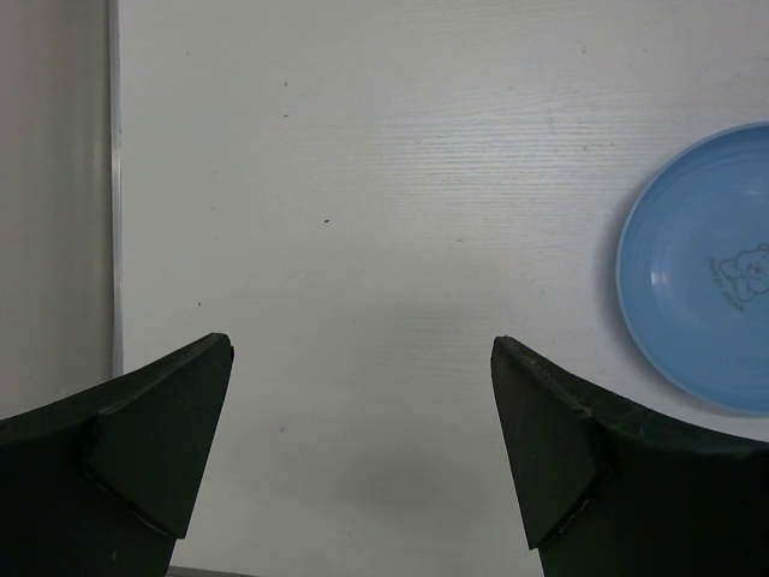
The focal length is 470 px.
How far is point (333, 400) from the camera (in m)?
0.40
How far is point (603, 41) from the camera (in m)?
0.35
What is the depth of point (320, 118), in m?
0.39
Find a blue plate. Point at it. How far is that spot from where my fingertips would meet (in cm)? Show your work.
Where the fingertips would meet: at (358, 346), depth ≈ 14.9 cm
Blue plate: at (692, 255), depth ≈ 34.3 cm
Forward = object depth - fingertip depth = 34.3 - 14.9 = 19.4 cm
Right of the fingertips ≈ 23.8 cm
Down from the fingertips ≈ -4.4 cm
Distance = sqrt(forward^2 + right^2 + down^2) = sqrt(19.4^2 + 23.8^2 + (-4.4)^2) = 31.0 cm
